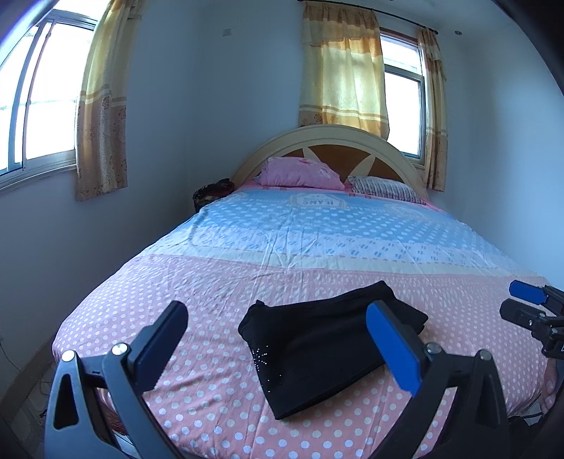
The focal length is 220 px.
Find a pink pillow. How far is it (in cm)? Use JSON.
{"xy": [300, 173], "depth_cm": 147.6}
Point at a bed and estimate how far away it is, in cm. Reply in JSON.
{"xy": [219, 282], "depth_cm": 44.1}
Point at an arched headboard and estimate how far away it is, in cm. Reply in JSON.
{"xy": [331, 141], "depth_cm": 174.7}
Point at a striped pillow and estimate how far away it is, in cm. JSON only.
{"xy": [384, 189], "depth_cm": 153.4}
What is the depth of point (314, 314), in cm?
31.6
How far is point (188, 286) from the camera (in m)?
0.418
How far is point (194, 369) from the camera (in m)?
0.244
